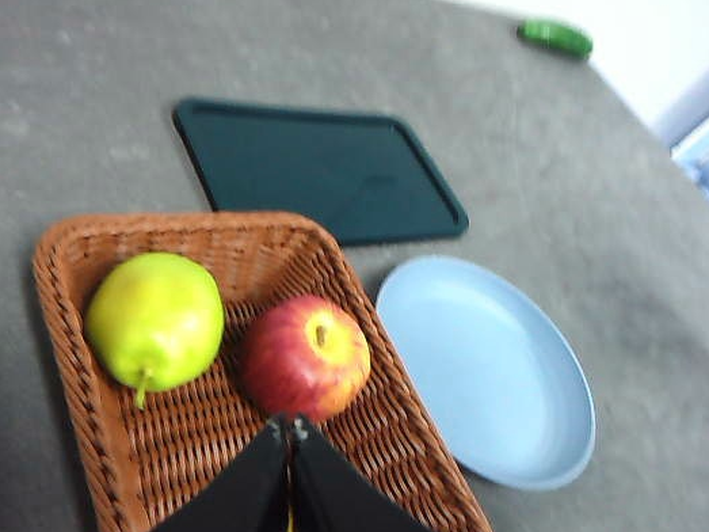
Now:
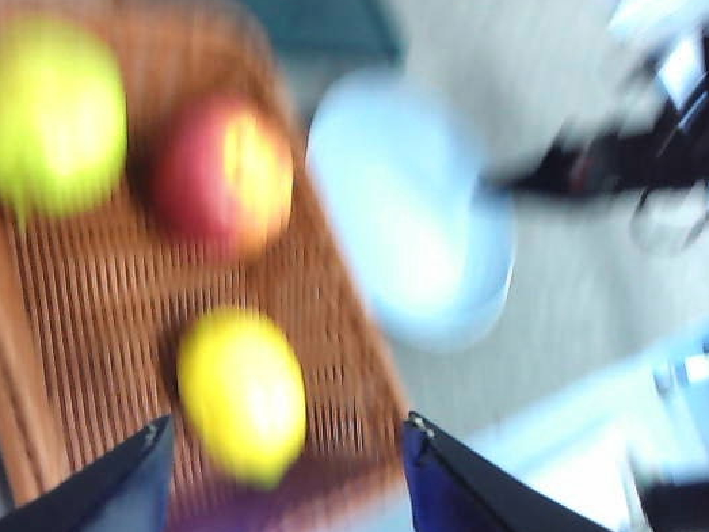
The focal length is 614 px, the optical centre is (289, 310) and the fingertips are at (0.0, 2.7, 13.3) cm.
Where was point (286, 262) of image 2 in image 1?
[369, 420]
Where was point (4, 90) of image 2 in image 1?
[127, 301]
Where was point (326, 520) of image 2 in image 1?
out of view
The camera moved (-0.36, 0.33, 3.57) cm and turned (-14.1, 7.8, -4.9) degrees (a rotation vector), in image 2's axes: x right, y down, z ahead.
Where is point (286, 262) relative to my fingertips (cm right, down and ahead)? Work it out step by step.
Match in image 1: (369, 420)
Lens distortion: small
Without the rotation = (369, 420) rotated by (14.1, -7.8, 4.9) degrees = (281, 270)
Disparity in y = 270 - 262 = 8 px, too small to triangulate
Estimated depth ≈ 35.5 cm
Right of the camera = (x - centre x) × depth / focal length = (286 - 289) × 35.5 / 614 = -0.2 cm
Down from the camera = (y - centre y) × depth / focal length = (262 - 310) × 35.5 / 614 = -2.8 cm
From the fingertips = (right, down, depth) - fingertips = (-0.2, -2.8, 35.5) - (0.0, 2.7, 13.3) = (-0.2, -5.5, 22.2) cm
Would the fingertips close on that exact spot? no
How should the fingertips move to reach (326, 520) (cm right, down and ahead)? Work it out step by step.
Match in image 1: out of view, so can't triangulate
Estimated depth ≈ 28.2 cm
Right of the camera = (x - centre x) × depth / focal length = (326 - 289) × 28.2 / 614 = 1.7 cm
Down from the camera = (y - centre y) × depth / focal length = (520 - 310) × 28.2 / 614 = 9.6 cm
From the fingertips = (right, down, depth) - fingertips = (1.7, 9.6, 28.2) - (0.0, 2.7, 13.3) = (1.7, 6.9, 14.9) cm
Would the fingertips close on that exact spot? no
